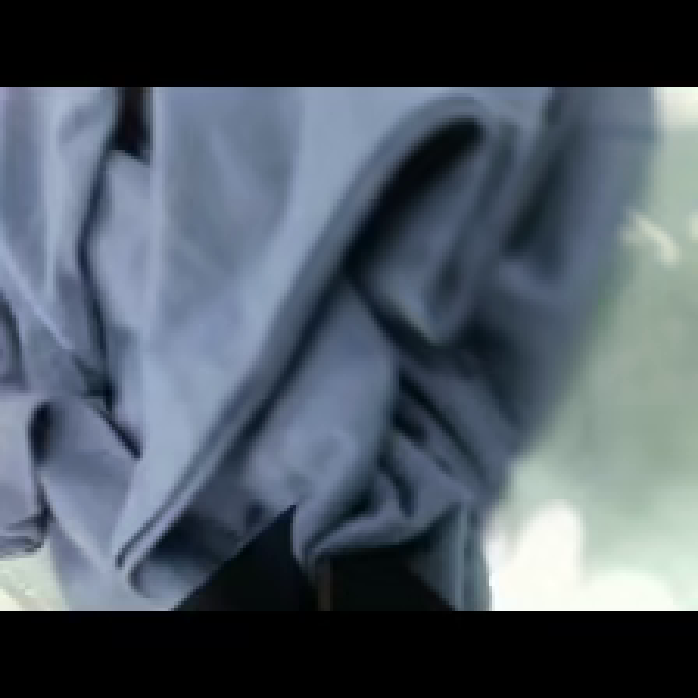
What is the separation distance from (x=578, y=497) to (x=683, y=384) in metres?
0.035

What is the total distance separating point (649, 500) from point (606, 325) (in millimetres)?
37

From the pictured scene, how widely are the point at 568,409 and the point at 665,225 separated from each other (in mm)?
42

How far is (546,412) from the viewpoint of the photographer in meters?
0.157

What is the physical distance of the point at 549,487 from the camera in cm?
16.2

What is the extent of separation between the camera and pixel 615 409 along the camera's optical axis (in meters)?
0.146

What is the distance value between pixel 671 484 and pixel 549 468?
0.084 feet

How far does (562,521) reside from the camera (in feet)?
0.531

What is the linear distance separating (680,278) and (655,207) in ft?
0.045

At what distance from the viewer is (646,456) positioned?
0.144 m

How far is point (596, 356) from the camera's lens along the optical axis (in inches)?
5.72

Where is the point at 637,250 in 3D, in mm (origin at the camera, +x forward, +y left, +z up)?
(134, -62, 26)

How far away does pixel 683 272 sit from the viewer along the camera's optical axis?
0.129 m

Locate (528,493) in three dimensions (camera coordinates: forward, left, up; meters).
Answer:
(0.167, -0.052, -0.025)

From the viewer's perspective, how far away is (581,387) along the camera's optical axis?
15.0 cm

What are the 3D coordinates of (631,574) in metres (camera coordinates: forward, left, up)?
(0.154, -0.071, -0.040)

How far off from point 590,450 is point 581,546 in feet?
0.079

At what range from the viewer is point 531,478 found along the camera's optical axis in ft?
0.540
